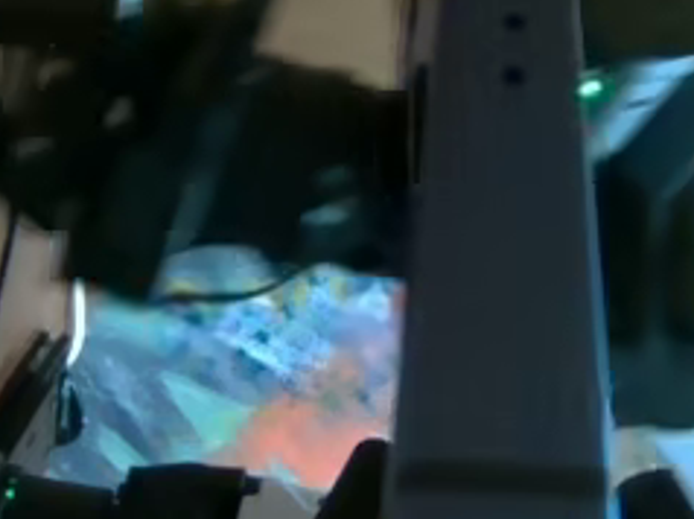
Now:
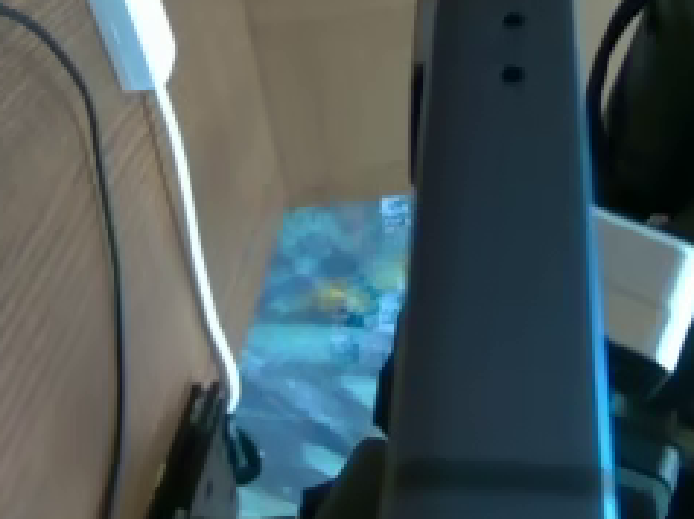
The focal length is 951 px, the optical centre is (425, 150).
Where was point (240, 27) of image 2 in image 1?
hidden
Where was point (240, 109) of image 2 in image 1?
hidden
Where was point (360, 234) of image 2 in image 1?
hidden
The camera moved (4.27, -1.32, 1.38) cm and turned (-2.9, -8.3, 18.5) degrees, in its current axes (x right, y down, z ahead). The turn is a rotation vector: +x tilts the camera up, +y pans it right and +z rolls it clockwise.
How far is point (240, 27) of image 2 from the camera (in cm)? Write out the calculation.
In image 1: hidden, so can't triangulate
Estimated depth ~ 95.0 cm
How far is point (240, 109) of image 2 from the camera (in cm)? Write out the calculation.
In image 1: hidden, so can't triangulate
Estimated depth ~ 90.7 cm
